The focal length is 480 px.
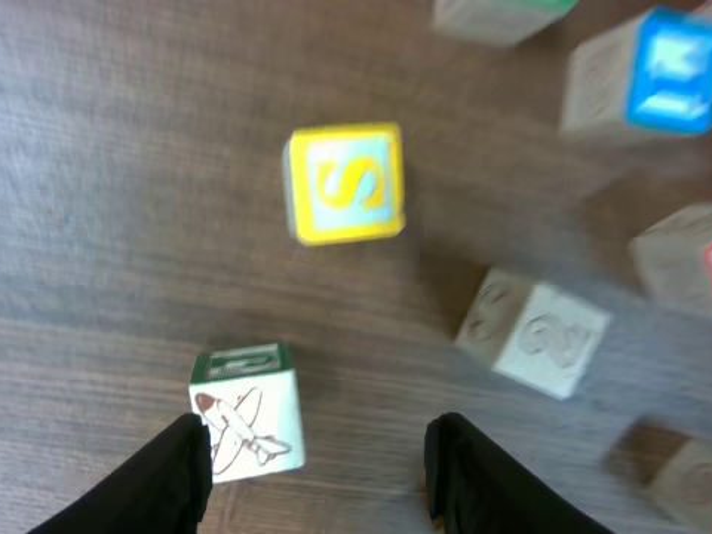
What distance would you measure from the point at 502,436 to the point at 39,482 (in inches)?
6.44

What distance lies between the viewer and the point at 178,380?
0.157 meters

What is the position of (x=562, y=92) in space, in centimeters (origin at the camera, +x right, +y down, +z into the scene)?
(7.2, -6.1, 17.3)

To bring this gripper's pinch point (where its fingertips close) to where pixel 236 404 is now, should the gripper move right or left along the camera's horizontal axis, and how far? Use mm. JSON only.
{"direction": "left", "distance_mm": 26}

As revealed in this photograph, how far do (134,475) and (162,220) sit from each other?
9.9 centimetres

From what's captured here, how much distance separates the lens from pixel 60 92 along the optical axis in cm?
13.9

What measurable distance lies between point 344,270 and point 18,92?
11.4 centimetres

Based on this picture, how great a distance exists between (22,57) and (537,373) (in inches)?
7.14

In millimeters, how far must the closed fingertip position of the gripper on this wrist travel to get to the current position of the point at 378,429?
85

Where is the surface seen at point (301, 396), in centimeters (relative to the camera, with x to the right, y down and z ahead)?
(-1.9, 4.5, 16.7)

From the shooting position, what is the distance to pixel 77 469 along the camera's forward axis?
0.154 m

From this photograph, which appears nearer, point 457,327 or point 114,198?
point 114,198

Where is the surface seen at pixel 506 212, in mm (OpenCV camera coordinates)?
(53, -19, 174)

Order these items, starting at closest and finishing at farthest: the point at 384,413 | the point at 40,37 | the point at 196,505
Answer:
the point at 196,505 → the point at 40,37 → the point at 384,413

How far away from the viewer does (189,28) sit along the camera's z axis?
0.145m

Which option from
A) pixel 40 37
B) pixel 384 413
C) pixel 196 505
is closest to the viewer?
pixel 196 505

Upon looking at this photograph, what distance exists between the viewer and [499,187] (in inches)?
6.78

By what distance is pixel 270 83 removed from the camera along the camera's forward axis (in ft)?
0.498

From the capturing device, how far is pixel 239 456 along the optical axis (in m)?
0.133

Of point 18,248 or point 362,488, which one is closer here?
point 18,248

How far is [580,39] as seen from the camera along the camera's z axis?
0.562 ft

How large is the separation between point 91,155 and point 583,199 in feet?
0.552

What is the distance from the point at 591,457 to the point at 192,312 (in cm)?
16.4

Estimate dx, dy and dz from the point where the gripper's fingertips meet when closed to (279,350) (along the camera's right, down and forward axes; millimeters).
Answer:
(-17, -7, 57)

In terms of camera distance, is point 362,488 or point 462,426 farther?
point 362,488

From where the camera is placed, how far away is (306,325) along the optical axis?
16.4 centimetres

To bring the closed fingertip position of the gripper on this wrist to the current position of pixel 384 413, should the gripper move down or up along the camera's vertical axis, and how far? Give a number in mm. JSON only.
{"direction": "down", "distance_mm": 19}
